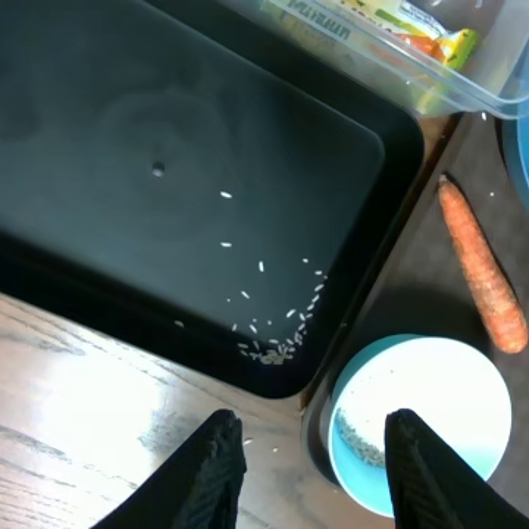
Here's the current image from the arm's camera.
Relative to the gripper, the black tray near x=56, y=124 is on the left.
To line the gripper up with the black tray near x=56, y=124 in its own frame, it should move 14.5 cm left and 2.5 cm up.
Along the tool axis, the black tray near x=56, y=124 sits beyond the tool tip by 20.9 cm.
